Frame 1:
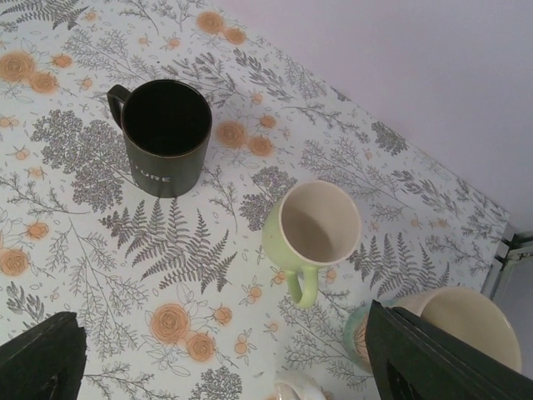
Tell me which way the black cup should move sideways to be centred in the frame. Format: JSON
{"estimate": "right"}
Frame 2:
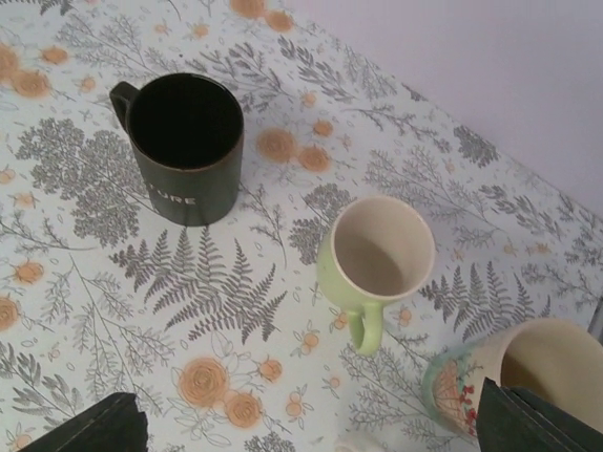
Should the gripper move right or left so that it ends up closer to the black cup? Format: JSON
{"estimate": "left"}
